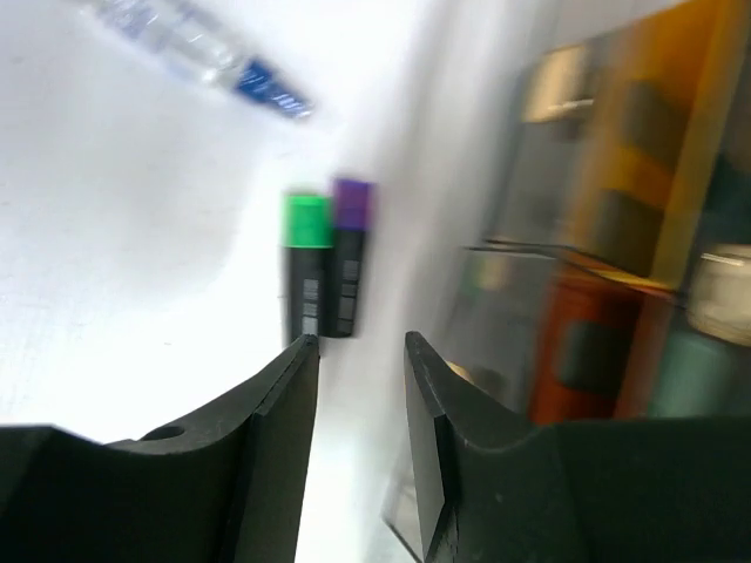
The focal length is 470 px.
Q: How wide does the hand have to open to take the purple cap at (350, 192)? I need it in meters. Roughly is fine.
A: I'd put it at 0.02 meters.
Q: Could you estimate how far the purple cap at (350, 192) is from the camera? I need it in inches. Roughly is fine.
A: The depth is 12 inches.
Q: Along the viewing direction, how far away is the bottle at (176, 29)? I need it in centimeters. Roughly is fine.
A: 25 centimeters.
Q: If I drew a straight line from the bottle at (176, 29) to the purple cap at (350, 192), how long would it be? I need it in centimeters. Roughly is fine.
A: That's roughly 13 centimeters.
